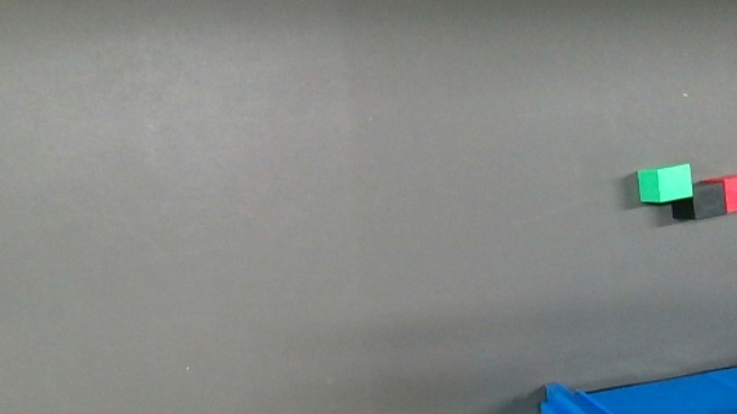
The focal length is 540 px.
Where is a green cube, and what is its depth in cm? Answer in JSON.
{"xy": [664, 183], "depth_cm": 55.4}
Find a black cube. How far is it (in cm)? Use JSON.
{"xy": [706, 202], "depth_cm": 55.8}
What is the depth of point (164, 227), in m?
0.585
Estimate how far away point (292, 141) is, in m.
0.575
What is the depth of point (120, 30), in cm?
55.7
